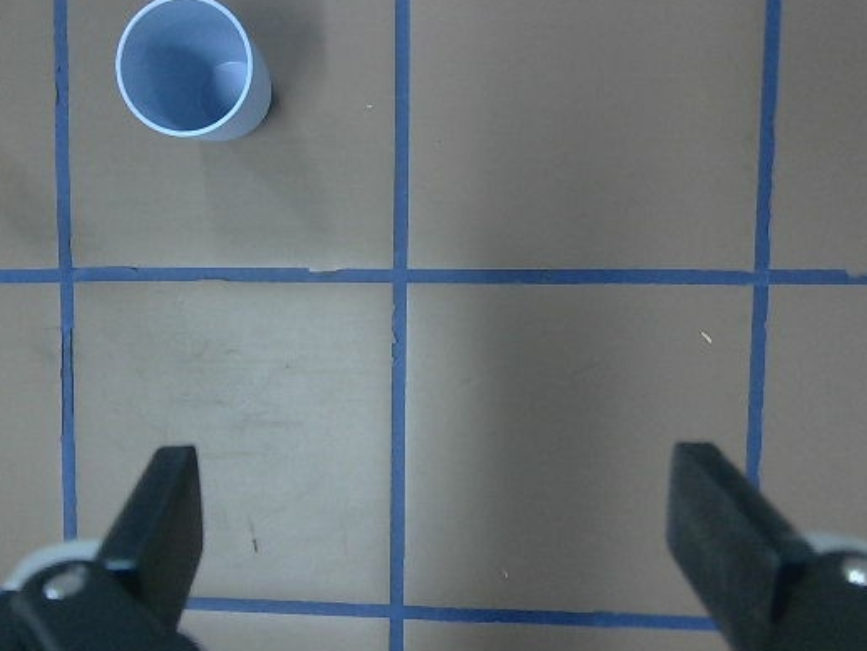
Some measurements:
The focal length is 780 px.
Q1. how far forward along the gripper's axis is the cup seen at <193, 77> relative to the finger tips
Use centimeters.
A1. Approx. 39.4cm.

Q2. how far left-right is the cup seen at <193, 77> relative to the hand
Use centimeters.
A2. I'd say 14.5cm to the left.

